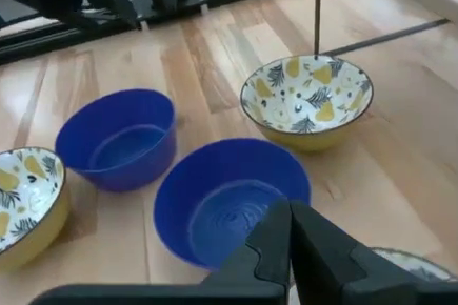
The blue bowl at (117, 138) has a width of 5 inches.
